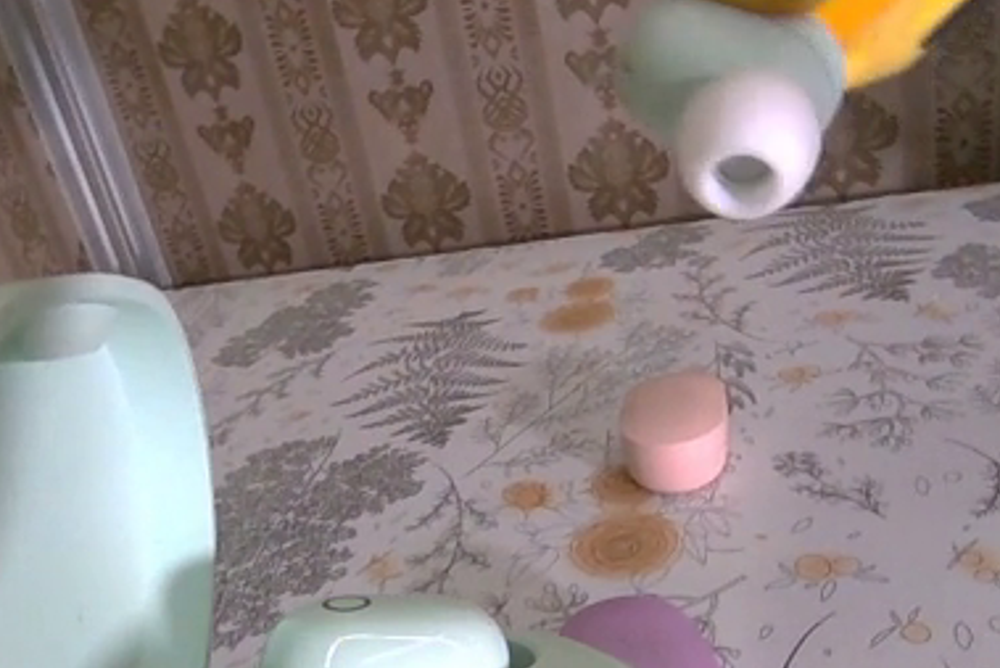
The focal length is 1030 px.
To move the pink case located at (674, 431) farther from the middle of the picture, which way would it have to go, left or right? right
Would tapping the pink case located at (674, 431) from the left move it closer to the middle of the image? no
